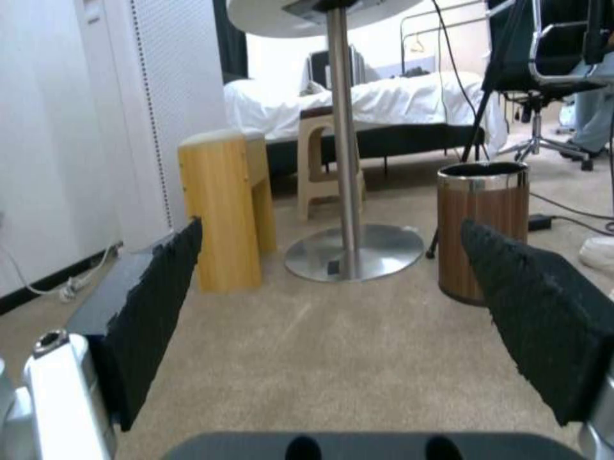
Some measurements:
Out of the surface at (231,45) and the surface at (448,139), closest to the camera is the surface at (448,139).
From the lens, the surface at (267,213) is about 1.4 m away.
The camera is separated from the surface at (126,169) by 1.4 m.
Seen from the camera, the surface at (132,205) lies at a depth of 1.4 m.
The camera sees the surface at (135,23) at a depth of 1.2 m.
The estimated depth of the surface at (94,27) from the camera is 1.3 m.
